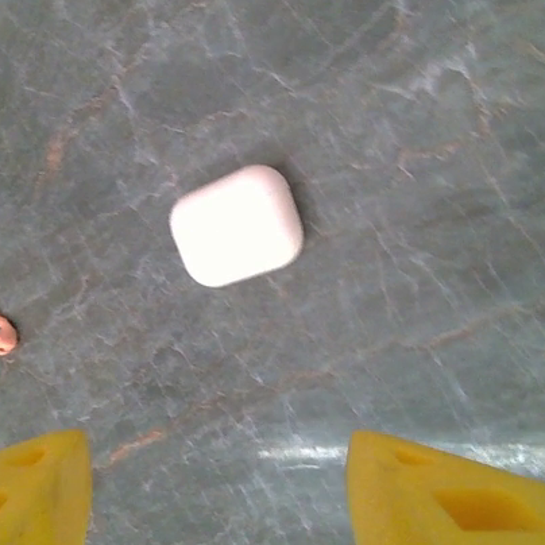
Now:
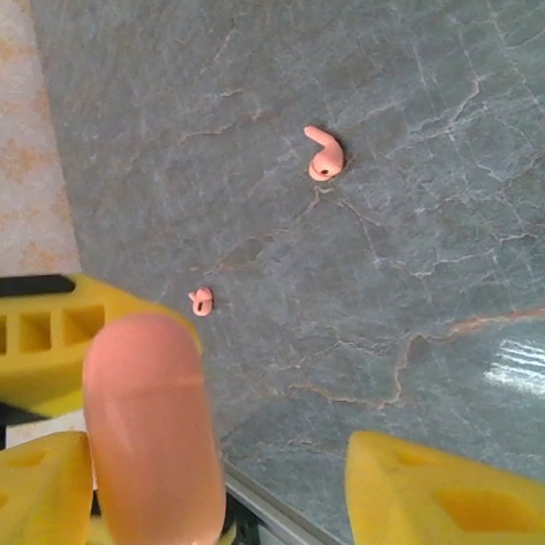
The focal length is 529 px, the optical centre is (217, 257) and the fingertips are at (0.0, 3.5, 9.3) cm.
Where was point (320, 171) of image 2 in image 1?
out of view
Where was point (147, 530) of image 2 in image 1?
out of view
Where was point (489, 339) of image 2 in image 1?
[133, 461]
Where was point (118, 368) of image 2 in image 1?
out of view
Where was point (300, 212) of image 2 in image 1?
out of view
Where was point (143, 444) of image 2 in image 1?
out of view
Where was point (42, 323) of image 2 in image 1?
out of view
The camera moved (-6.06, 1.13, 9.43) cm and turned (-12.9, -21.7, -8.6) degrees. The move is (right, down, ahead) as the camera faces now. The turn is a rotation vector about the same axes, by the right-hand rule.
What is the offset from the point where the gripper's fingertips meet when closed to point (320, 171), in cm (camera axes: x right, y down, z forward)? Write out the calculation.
In image 1: out of view, so can't triangulate
Depth ≈ 27.6 cm
Right of the camera = (x − centre x) × depth / focal length = (320 − 217) × 27.6 / 529 = 5.4 cm
Down from the camera = (y − centre y) × depth / focal length = (171 − 257) × 27.6 / 529 = -4.5 cm
Offset = (right, down, depth) − fingertips = (5.4, -4.5, 27.6) − (0.0, 3.5, 9.3) = (5.4, -8.0, 18.3) cm
Would closing now pinch that exact spot? no
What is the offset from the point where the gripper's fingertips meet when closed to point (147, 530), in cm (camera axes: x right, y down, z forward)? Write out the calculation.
In image 1: out of view, so can't triangulate
Depth ≈ 8.9 cm
Right of the camera = (x − centre x) × depth / focal length = (147 − 217) × 8.9 / 529 = -1.2 cm
Down from the camera = (y − centre y) × depth / focal length = (530 − 257) × 8.9 / 529 = 4.6 cm
Offset = (right, down, depth) − fingertips = (-1.2, 4.6, 8.9) − (0.0, 3.5, 9.3) = (-1.2, 1.1, -0.4) cm
Would closing now pinch that exact spot? yes
